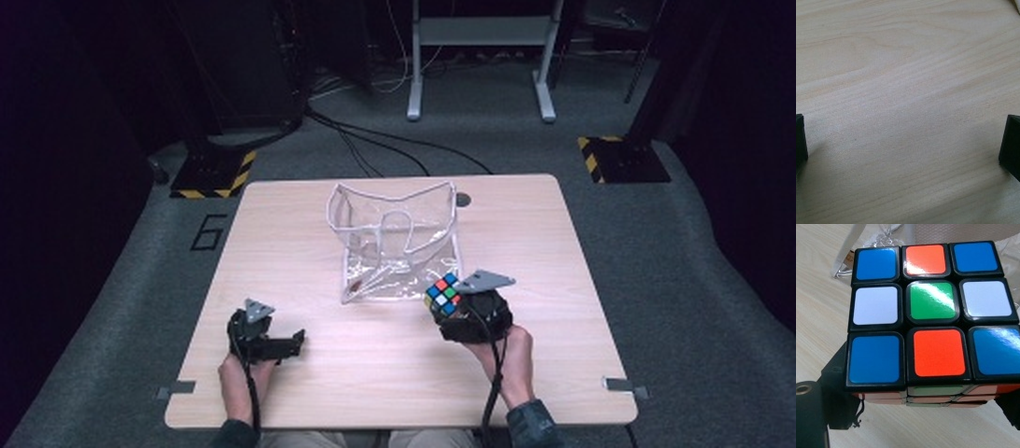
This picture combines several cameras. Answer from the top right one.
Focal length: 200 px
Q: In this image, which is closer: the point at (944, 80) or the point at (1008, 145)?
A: the point at (1008, 145)
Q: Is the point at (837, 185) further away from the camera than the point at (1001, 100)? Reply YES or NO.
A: NO
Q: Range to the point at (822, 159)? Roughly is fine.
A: approximately 4 inches
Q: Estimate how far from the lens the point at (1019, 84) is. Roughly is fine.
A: approximately 5 inches
